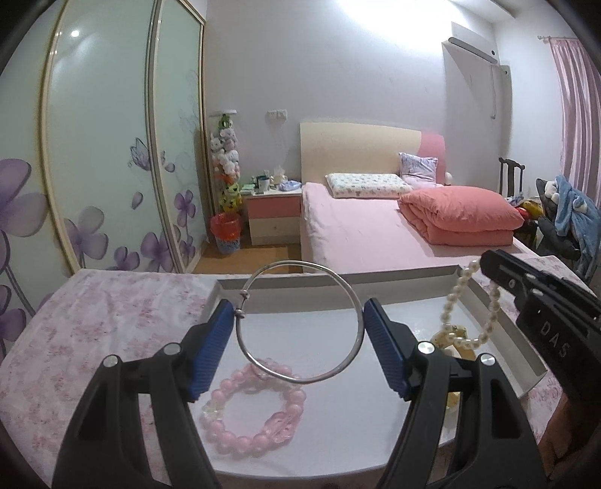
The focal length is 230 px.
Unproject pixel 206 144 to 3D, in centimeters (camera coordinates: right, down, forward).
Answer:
(-84.2, -91.1, 182.2)

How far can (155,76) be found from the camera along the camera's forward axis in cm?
90.0

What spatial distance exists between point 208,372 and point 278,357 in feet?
0.47

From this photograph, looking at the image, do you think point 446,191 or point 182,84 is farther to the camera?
point 182,84

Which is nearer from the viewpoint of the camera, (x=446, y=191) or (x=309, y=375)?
(x=309, y=375)

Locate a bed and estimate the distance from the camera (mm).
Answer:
(375, 234), 1149 mm

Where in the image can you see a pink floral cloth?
[97,323]

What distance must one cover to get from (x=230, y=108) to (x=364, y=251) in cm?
173.3

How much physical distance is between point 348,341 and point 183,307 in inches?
8.07

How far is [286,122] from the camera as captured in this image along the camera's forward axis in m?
1.85

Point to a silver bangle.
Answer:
(360, 332)

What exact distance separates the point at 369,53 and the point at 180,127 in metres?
1.81

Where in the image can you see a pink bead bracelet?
(234, 432)

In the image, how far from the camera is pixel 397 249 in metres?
1.01

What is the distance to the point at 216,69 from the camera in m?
1.57

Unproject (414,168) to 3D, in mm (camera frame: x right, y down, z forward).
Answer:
(1060, -706, 1858)

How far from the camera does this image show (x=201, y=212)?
1900 millimetres

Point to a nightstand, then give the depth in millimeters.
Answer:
[274,218], 1882 millimeters

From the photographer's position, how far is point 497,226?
3.002 feet

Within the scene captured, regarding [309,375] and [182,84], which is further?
[182,84]

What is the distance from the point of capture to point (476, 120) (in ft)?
5.80

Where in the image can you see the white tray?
(300,280)

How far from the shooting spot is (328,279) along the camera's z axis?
26.9 centimetres
